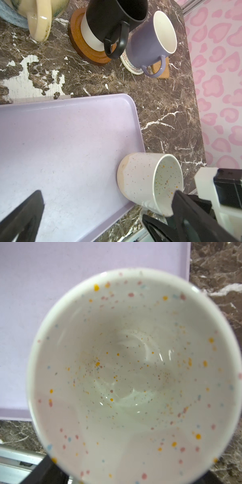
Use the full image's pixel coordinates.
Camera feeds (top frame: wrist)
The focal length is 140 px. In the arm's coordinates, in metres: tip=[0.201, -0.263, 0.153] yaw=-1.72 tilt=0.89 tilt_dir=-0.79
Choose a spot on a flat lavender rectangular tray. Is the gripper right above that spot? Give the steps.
Flat lavender rectangular tray: pixel (33, 146)
Spot straight below the gripper: (49, 173)
Gap right in the picture ≈ -0.026 m
Gap up in the picture ≈ 0.037 m
Picture right, in the arm's axes = (cos(yaw), sin(yaw)) = (cos(-1.72), sin(-1.72)) = (-0.149, -0.989)
Picture up, in the arm's axes = (-sin(yaw), cos(yaw)) = (0.989, -0.149)
Move = gap right * picture right + gap up * picture up = -0.026 * (-0.149, -0.989) + 0.037 * (0.989, -0.149) = (0.040, 0.020) m
Goal = tip + move = (0.201, -0.263) + (0.040, 0.020) = (0.241, -0.243) m
Length of the move = sqrt(0.040^2 + 0.020^2) = 0.045 m
Lined up (within 0.02 m)? 0.045 >= 0.02, so no
